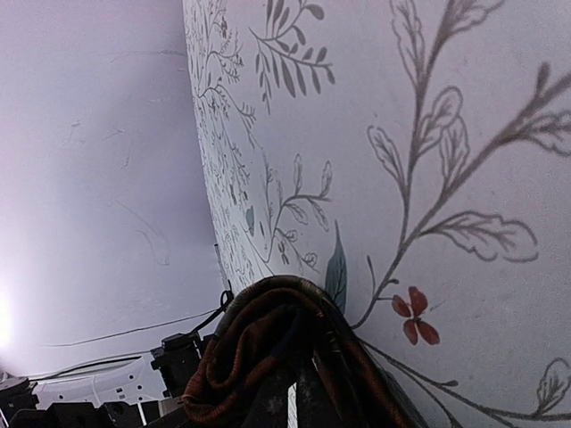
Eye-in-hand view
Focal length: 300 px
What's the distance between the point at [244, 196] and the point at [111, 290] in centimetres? 52.2 centimetres.
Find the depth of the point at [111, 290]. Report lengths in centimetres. 54.9 centimetres.
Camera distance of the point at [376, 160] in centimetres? 5.9 centimetres.
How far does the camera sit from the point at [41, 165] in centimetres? 39.6 centimetres.
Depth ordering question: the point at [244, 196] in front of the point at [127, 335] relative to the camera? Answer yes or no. Yes.
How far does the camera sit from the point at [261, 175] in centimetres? 14.3 centimetres.
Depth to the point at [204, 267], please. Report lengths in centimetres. 61.5 centimetres.
